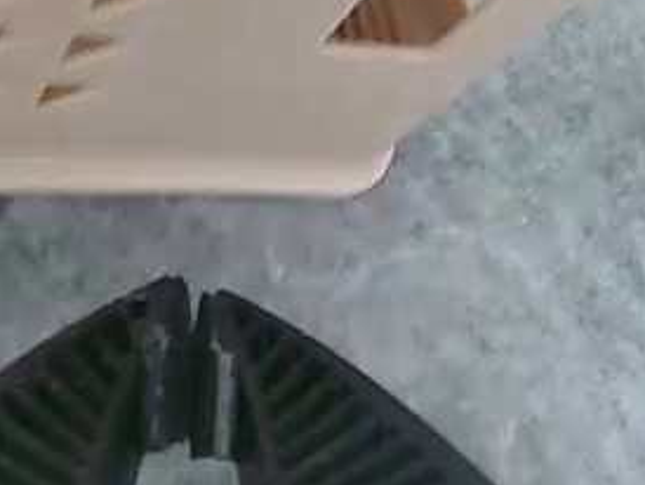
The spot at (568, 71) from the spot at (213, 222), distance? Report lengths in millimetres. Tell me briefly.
Best guess: 106 millimetres.

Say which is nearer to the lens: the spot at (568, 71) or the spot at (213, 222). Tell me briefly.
That's the spot at (213, 222).

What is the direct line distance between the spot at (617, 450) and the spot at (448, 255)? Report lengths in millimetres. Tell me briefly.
Roughly 52 millimetres.

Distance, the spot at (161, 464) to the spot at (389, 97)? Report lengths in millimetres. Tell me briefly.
About 73 millimetres, straight-line.

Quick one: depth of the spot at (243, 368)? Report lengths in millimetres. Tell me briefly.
The depth is 121 millimetres.

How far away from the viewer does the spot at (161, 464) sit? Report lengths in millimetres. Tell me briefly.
183 millimetres or so.

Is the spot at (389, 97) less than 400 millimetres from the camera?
yes

